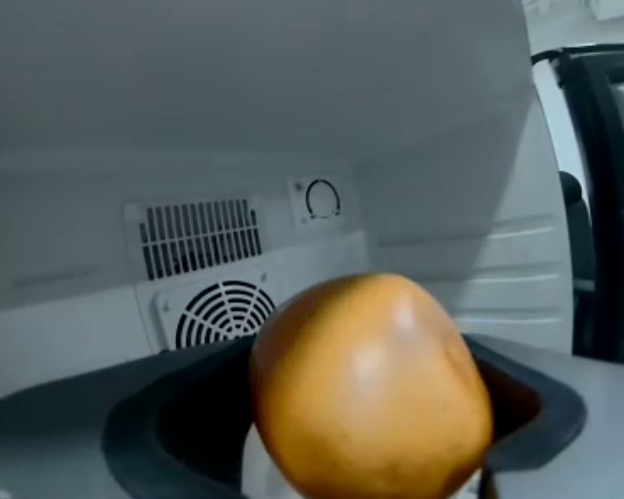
[request] Distance from camera: which is greater, point (383, 422) or point (460, 73)?
[reply] The more distant is point (460, 73).
[request] Please compare point (158, 232) and point (421, 261) and say which is nearer to the camera.
[reply] Point (158, 232) is the nearer one.
[request] I want to know how far point (129, 93) is from point (230, 141). Answer in meters.
[reply] I get 0.086 m.
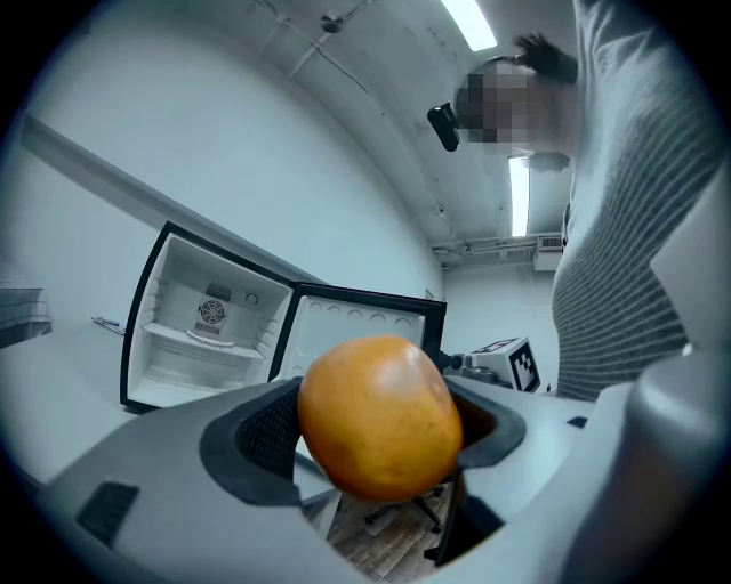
[request] Distance from camera: which is greater, point (385, 269) or point (443, 265)?
[reply] The more distant is point (443, 265).
[request] Please compare point (268, 421) and point (376, 306) and say which is nearer to the camera.
[reply] Point (268, 421) is the nearer one.
[request] I want to know how far point (362, 370) is from point (268, 421). Answer in meters.
[reply] I get 0.054 m.
